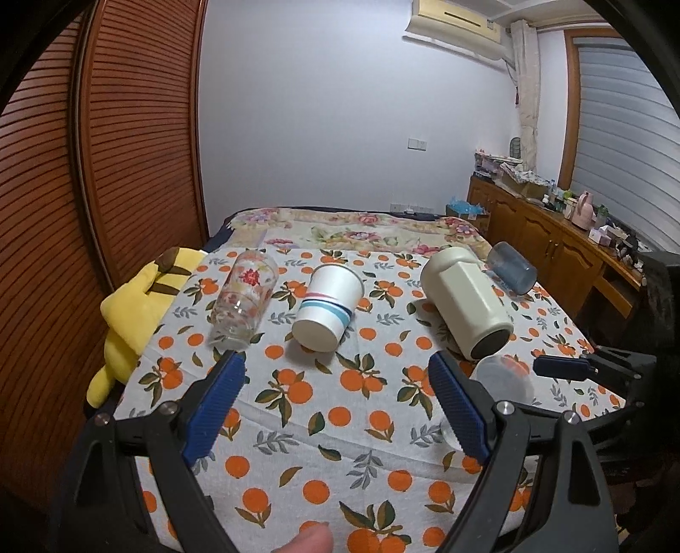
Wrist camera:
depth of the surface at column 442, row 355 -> 0.105 meters.
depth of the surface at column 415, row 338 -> 0.306 meters.
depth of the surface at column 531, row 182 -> 1.367 meters.
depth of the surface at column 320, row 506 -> 0.142 meters.
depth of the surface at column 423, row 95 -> 1.655 meters.
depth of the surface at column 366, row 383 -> 0.247 meters.
